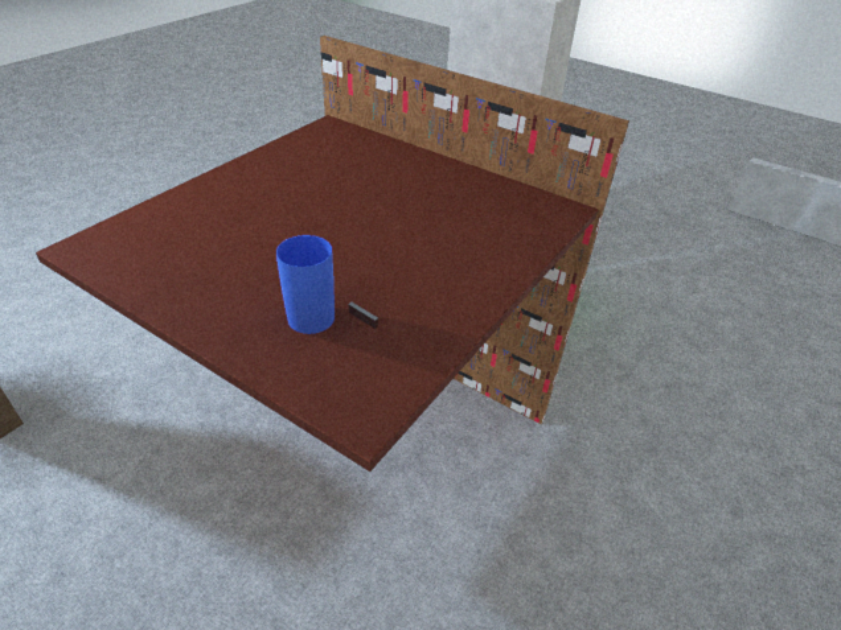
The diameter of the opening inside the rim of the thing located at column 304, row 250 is 9.5 cm.
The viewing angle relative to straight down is 49°.
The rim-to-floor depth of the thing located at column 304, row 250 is 15.8 cm.
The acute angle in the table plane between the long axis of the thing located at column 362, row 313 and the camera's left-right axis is 40°.
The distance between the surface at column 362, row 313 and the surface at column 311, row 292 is 12.7 cm.
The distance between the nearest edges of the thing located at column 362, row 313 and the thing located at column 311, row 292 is 2.8 cm.
